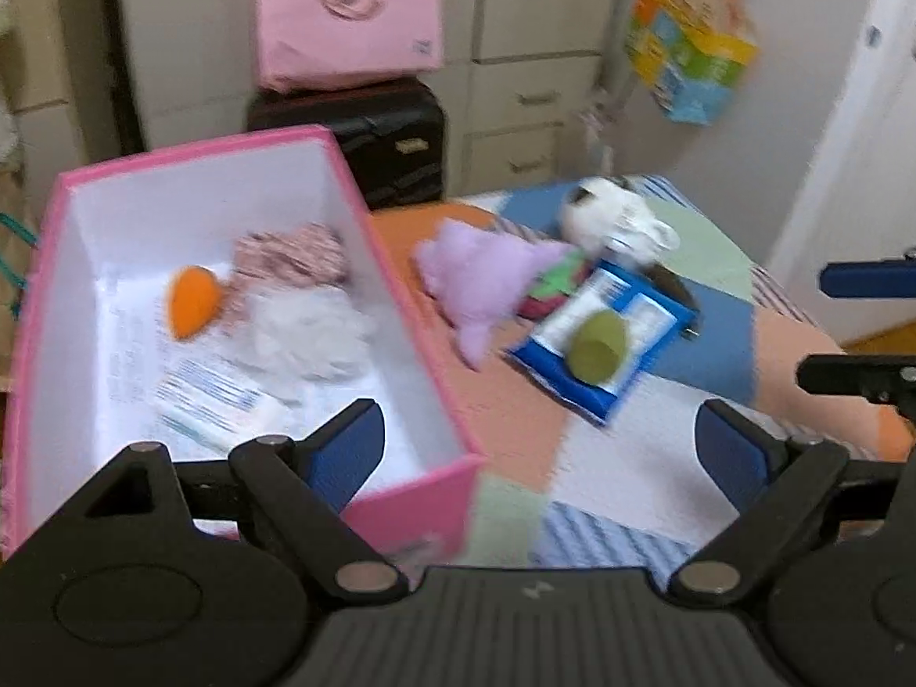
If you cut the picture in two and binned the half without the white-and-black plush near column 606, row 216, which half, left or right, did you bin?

Left.

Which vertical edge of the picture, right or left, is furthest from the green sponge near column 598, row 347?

Left.

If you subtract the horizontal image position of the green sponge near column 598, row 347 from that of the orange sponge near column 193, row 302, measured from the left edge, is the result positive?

No.

